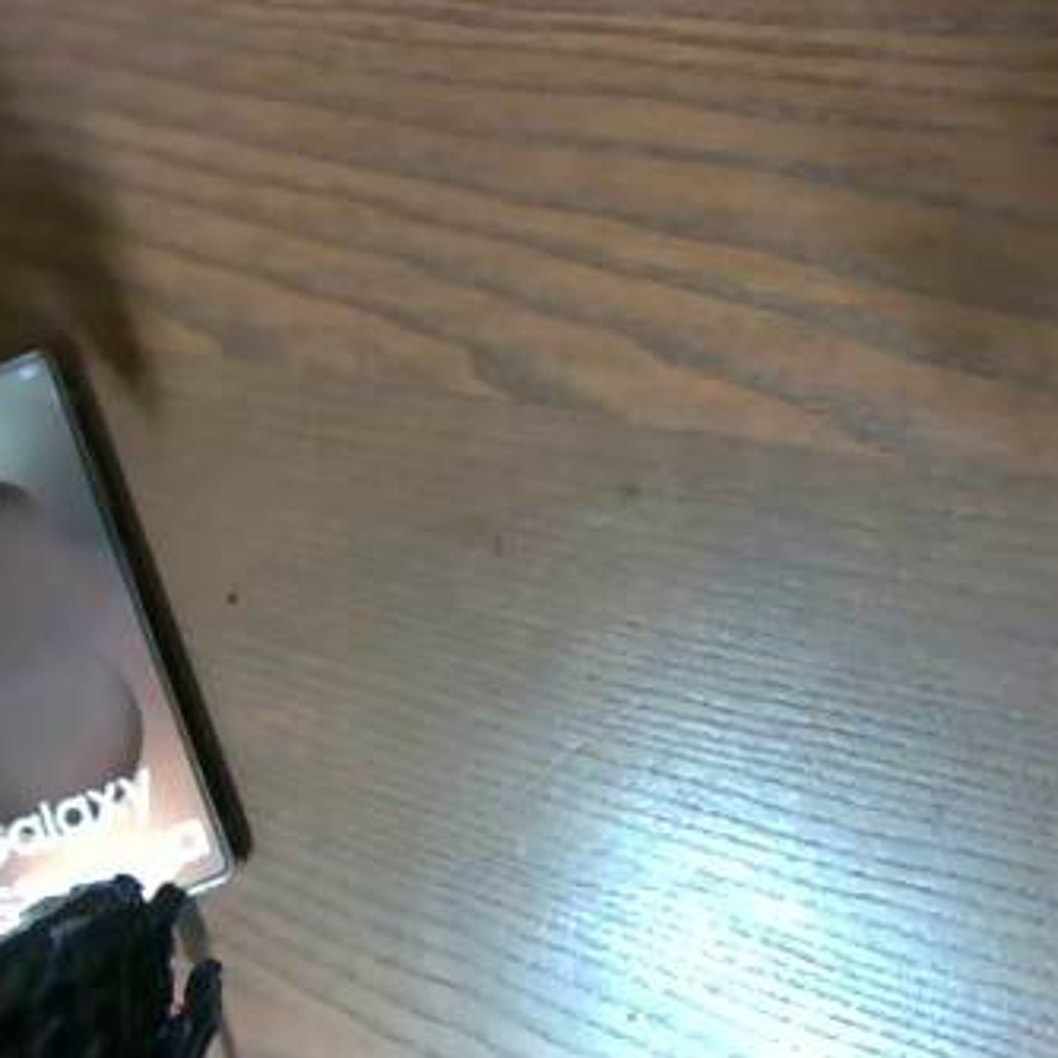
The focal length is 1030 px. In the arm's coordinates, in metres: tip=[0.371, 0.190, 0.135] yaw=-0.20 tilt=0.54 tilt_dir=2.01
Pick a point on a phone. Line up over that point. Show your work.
Phone: pixel (64, 739)
Where the gripper would land: (866, 721)
Gap right in the picture ~ -0.230 m
Gap up in the picture ~ -0.017 m
Picture right, in the arm's axes = (cos(yaw), sin(yaw)) = (cos(-0.20), sin(-0.20)) = (0.980, -0.199)
Picture up, in the arm's axes = (-sin(yaw), cos(yaw)) = (0.199, 0.980)
Move = gap right * picture right + gap up * picture up = -0.230 * (0.980, -0.199) + (-0.017) * (0.199, 0.980) = (-0.229, 0.029) m
Target = tip + move = (0.371, 0.190) + (-0.229, 0.029) = (0.142, 0.219) m
Length of the move = sqrt((-0.229)**2 + 0.029**2) = 0.231 m
Lined up to begin with (within 0.02 m)? 0.231 >= 0.02, so no
